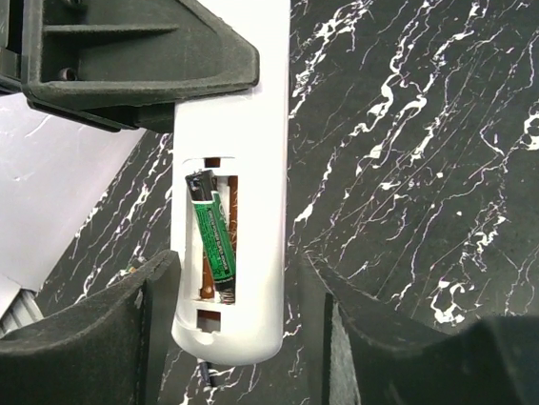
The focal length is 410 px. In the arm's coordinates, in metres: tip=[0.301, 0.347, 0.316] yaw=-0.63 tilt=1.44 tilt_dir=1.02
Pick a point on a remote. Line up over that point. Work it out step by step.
Remote: pixel (235, 215)
Spot straight below the gripper: (236, 259)
Gap right in the picture: about 0.005 m
Gap up in the picture: about 0.012 m
Picture right, in the arm's axes = (cos(yaw), sin(yaw)) = (cos(-0.63), sin(-0.63)) = (0.808, -0.589)
Picture up, in the arm's axes = (-sin(yaw), cos(yaw)) = (0.589, 0.808)
Move = gap right * picture right + gap up * picture up = 0.005 * (0.808, -0.589) + 0.012 * (0.589, 0.808) = (0.011, 0.007) m
Goal = tip + move = (0.301, 0.347) + (0.011, 0.007) = (0.312, 0.354) m
Distance to move = sqrt(0.011^2 + 0.007^2) = 0.013 m
Lined up already (within 0.02 m)? 0.013 < 0.02, so yes
